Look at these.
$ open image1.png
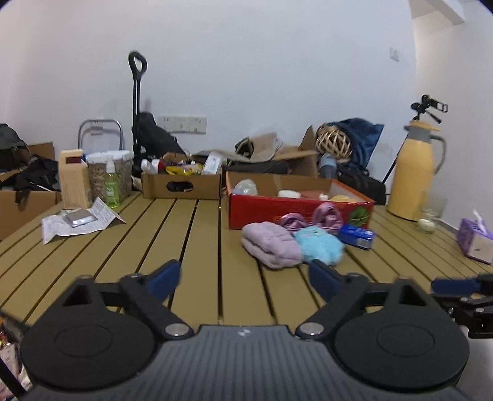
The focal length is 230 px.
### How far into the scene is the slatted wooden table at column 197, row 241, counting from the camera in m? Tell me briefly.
I'd say 0.389 m.

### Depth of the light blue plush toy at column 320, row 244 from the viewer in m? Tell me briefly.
Around 0.343 m.

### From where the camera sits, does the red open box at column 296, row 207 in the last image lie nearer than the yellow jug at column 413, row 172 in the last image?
Yes

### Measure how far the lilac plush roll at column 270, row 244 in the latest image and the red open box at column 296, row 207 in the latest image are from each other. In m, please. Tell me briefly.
Estimated: 0.134 m.

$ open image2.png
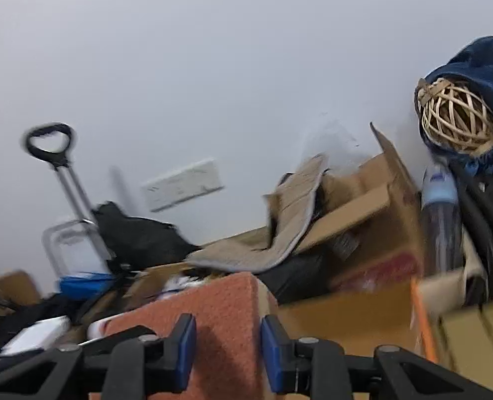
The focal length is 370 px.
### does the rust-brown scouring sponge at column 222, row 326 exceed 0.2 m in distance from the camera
No

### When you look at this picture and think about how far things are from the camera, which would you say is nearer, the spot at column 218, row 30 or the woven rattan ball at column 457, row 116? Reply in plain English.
The woven rattan ball at column 457, row 116, by the look of it.

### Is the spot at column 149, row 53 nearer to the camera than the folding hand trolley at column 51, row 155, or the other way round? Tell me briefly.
The folding hand trolley at column 51, row 155, I think.

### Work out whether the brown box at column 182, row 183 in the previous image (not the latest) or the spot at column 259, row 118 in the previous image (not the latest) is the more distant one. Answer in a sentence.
The spot at column 259, row 118 in the previous image (not the latest) lies farther out.

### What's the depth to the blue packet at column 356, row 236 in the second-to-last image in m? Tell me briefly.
That's 0.399 m.

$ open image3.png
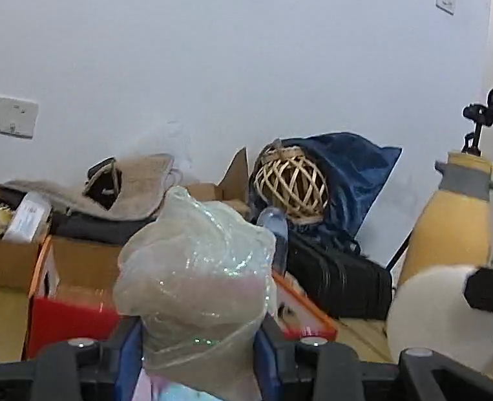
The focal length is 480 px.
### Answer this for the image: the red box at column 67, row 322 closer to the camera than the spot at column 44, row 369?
No

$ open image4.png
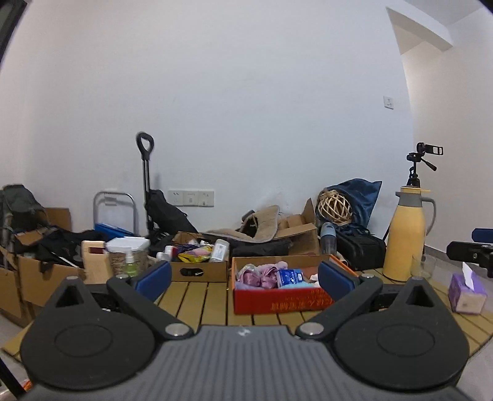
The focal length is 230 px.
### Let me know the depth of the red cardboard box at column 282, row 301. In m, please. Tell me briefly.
Somewhere near 0.484 m.

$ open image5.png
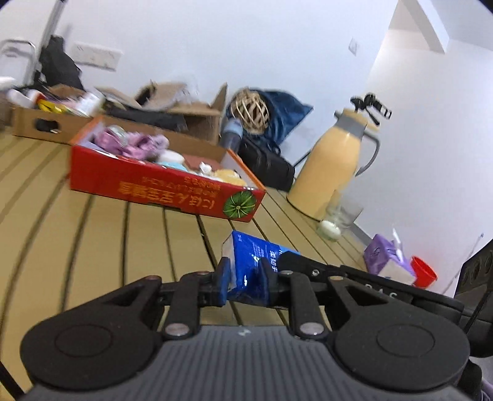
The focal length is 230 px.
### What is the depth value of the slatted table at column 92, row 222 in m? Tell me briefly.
Estimated at 0.242 m.

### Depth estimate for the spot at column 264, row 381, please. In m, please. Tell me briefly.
Roughly 0.041 m from the viewpoint.

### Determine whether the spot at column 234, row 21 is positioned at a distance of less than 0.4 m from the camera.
No

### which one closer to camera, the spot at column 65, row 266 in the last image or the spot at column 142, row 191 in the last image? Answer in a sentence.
The spot at column 65, row 266 in the last image is nearer.

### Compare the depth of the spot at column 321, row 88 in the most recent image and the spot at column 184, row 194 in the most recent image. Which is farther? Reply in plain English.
The spot at column 321, row 88 in the most recent image.

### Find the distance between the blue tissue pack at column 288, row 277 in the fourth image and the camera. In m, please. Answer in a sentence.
The blue tissue pack at column 288, row 277 in the fourth image sits about 0.596 m away.

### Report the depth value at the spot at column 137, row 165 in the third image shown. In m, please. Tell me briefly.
It's 0.958 m away.

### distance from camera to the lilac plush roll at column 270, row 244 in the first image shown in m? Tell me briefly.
That's 0.324 m.

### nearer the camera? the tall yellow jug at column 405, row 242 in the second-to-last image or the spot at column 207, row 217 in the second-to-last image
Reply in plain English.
The tall yellow jug at column 405, row 242 in the second-to-last image, I think.

